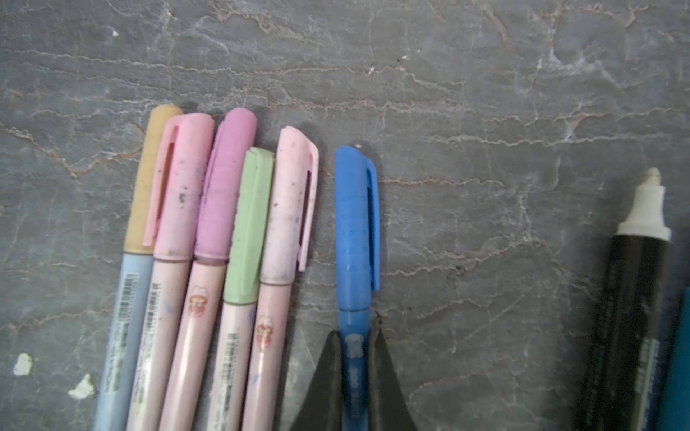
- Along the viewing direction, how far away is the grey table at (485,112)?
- 10.6 cm.
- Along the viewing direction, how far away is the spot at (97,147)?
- 11.4 cm.
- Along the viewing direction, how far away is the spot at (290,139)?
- 9.6 cm.
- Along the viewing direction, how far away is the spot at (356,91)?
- 11.1 cm.
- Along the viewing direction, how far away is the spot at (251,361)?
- 9.3 cm.
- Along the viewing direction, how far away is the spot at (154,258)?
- 9.6 cm.
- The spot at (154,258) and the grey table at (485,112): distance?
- Estimated: 14.8 cm.
